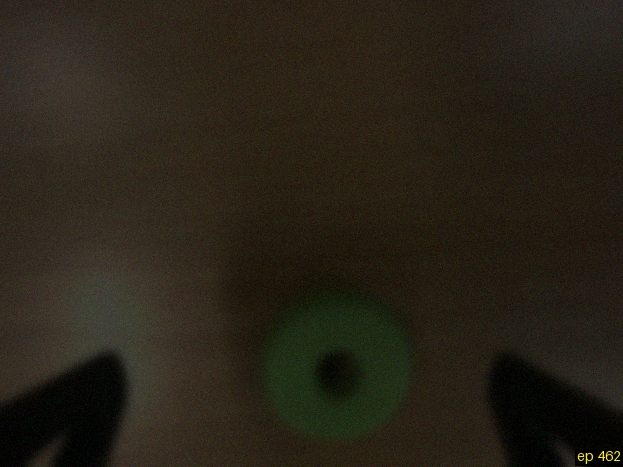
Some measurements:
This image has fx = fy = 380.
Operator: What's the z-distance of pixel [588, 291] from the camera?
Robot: The z-distance from the camera to pixel [588, 291] is 5.9 inches.
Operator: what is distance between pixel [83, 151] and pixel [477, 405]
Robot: Between pixel [83, 151] and pixel [477, 405], the distance is 7.1 inches.
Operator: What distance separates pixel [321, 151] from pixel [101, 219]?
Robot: The distance separating pixel [321, 151] and pixel [101, 219] is roughly 3.3 inches.
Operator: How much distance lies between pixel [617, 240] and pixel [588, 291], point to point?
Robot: A straight line from pixel [617, 240] to pixel [588, 291] would be 0.9 inches long.
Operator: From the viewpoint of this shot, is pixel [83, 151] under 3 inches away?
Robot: nope
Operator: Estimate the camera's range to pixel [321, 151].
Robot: From the lens, pixel [321, 151] is about 5.4 inches away.
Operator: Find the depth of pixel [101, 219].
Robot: The range from the camera to pixel [101, 219] is 5.3 inches.
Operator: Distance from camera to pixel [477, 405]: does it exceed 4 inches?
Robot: yep
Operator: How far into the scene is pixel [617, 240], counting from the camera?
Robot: Measured from the camera, pixel [617, 240] is 5.9 inches away.
